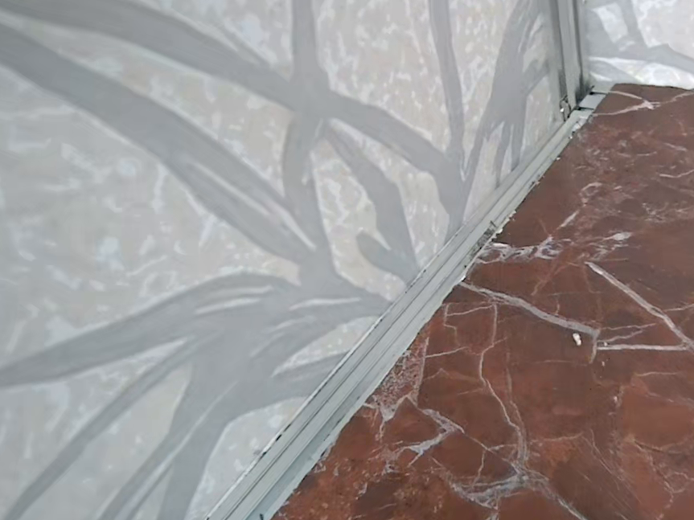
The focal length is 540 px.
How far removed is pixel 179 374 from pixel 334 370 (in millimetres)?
113

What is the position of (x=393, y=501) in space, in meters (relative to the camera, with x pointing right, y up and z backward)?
(0.024, -0.115, -0.273)

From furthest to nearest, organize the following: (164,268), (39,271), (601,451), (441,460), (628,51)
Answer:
(628,51), (164,268), (39,271), (441,460), (601,451)

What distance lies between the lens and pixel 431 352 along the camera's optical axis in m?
0.33

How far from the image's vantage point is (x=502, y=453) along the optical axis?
264mm

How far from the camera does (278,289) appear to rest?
38.3 centimetres

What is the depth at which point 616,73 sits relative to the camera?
0.51 m

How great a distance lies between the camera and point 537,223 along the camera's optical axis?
380 mm

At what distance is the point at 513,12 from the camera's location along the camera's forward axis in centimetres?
47.9

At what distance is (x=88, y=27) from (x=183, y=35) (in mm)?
42

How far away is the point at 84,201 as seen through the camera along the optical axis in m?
0.30

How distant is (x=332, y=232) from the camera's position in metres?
0.40

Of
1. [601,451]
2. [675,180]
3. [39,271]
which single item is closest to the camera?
[601,451]

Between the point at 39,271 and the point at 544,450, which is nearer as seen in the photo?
the point at 544,450

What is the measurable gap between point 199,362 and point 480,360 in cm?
16.7

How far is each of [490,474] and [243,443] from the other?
18.6 centimetres

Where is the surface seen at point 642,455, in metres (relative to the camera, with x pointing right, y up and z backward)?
(0.140, -0.089, -0.231)

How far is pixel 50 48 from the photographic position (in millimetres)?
285

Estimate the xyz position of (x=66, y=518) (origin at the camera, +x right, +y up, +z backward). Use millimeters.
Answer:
(-138, -127, -327)

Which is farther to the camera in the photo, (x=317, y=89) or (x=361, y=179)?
(x=361, y=179)

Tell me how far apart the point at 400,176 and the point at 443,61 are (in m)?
0.10

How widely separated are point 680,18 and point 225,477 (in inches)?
19.90
